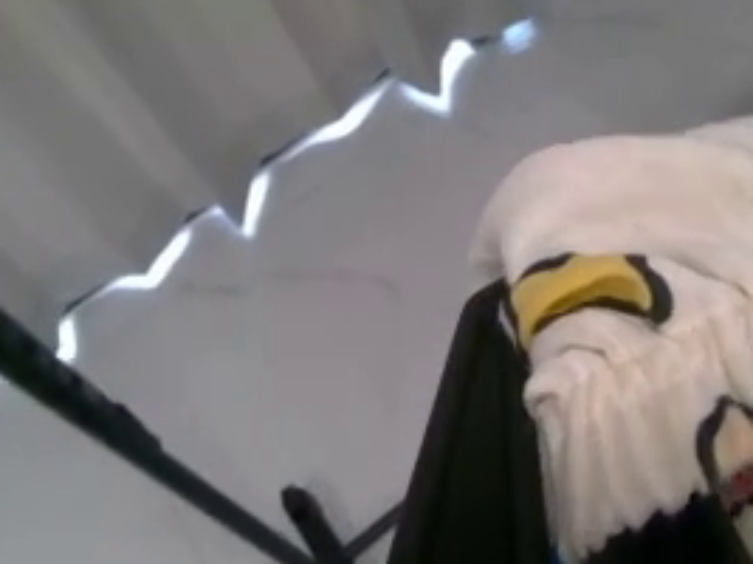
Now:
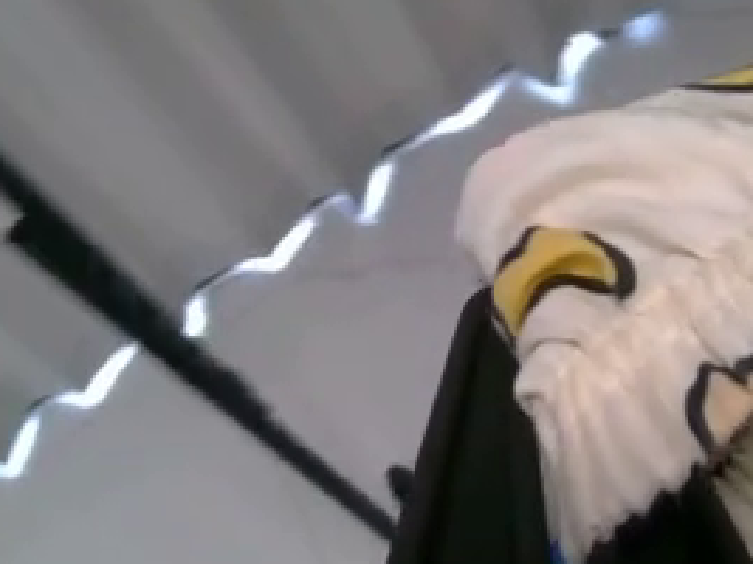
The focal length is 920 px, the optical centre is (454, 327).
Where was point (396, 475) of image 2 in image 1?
[290, 498]
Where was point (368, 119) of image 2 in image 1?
[244, 129]
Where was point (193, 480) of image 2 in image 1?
[71, 514]
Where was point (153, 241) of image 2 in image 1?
[17, 262]
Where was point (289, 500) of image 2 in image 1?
[177, 529]
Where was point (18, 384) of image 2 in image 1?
out of view
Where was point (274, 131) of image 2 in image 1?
[145, 143]
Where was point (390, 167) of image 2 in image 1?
[268, 178]
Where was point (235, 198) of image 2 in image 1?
[105, 215]
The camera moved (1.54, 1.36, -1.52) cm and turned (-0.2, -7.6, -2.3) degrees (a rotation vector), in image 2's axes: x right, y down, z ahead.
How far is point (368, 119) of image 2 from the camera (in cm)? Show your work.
In image 1: (244, 129)
Lens distortion: small
Without the rotation = (244, 129) rotated by (0.2, 7.6, 2.3) degrees = (377, 124)
Parallax in x = 377 - 368 = 9 px, too small to triangulate
Estimated depth ~ 157.8 cm
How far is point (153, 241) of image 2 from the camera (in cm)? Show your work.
In image 1: (17, 262)
Lens distortion: small
Without the rotation = (17, 262) rotated by (0.2, 7.6, 2.3) degrees = (161, 248)
Parallax in x = 161 - 153 = 8 px, too small to triangulate
Estimated depth ~ 154.4 cm
